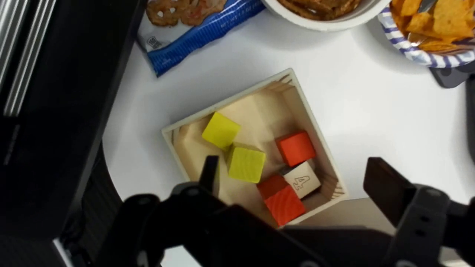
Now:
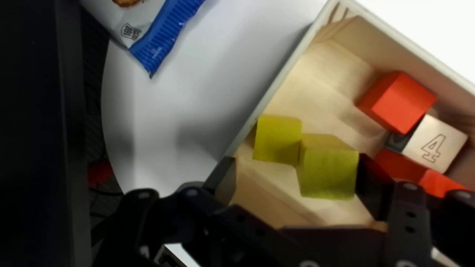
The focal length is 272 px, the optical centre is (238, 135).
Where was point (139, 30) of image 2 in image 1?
[160, 44]
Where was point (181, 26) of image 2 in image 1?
[189, 51]
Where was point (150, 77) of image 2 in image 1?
[157, 76]
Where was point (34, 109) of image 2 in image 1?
[93, 74]
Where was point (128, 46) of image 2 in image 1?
[148, 50]
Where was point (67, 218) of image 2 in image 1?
[88, 147]
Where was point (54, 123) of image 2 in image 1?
[104, 86]
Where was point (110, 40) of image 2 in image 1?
[135, 42]
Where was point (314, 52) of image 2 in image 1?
[266, 96]
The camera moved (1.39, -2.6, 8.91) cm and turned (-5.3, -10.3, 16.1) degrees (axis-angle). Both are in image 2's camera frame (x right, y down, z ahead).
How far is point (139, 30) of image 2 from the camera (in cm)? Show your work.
In image 1: (160, 44)
Lens distortion: small
Without the rotation = (160, 44) rotated by (5.3, 10.3, -16.1) degrees = (184, 38)
Disparity in x = 184 - 139 = 45 px
Pixels from centre = 184 - 238 = -54 px
Depth = (focal length · move right - pixels from centre · move ahead) / disparity = (272 · 1.39 - (-54) · 8.91) / 45 = (378.08 - (-481.14)) / 45 = 859.22 / 45 = 19.1 cm
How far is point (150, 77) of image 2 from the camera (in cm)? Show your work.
In image 1: (157, 76)
Lens distortion: small
Without the rotation = (157, 76) rotated by (5.3, 10.3, -16.1) degrees = (190, 70)
Disparity in x = 190 - 150 = 40 px
Pixels from centre = 190 - 238 = -48 px
Depth = (focal length · move right - pixels from centre · move ahead) / disparity = (272 · 1.39 - (-48) · 8.91) / 40 = (378.08 - (-427.68)) / 40 = 805.76 / 40 = 20.1 cm
